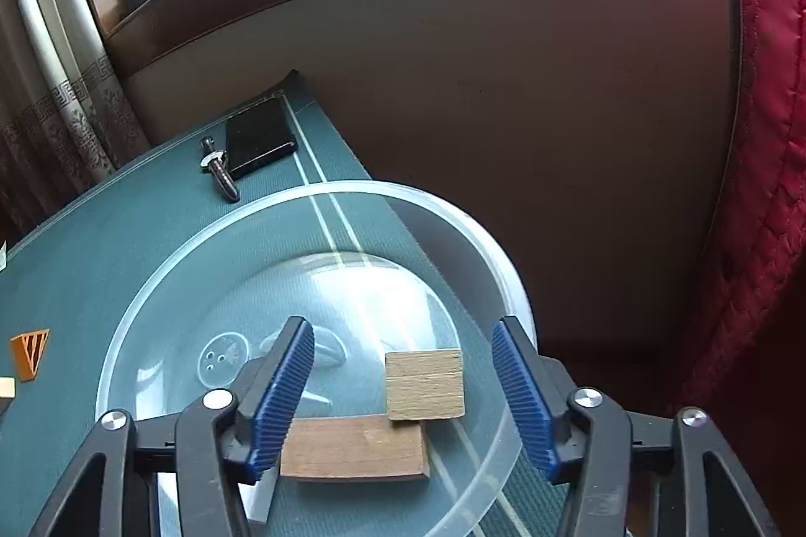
the wooden cube at pixel x=424, y=382 distance from the flat brown block at pixel x=353, y=449: 39mm
width of the wooden cube at pixel x=424, y=382 in scene: 31mm
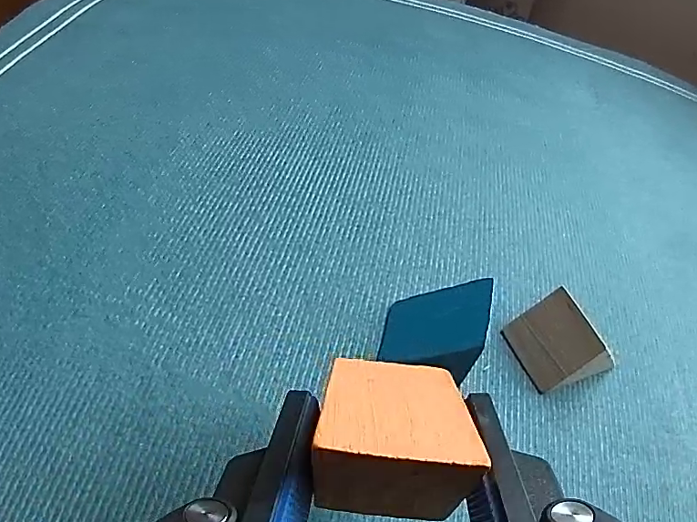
the blue wedge at pixel x=440, y=322 distance from the plain wooden wedge at pixel x=557, y=341: 44mm
width of the plain wooden wedge at pixel x=557, y=341 in scene: 28mm
